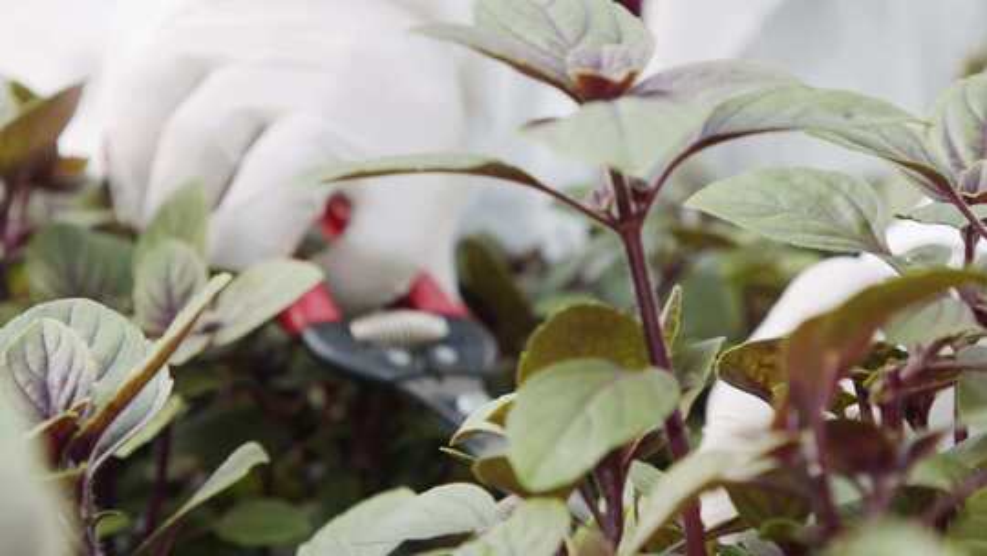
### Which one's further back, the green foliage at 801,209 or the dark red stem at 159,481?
It's the dark red stem.

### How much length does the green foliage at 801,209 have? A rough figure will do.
Probably 4 cm.

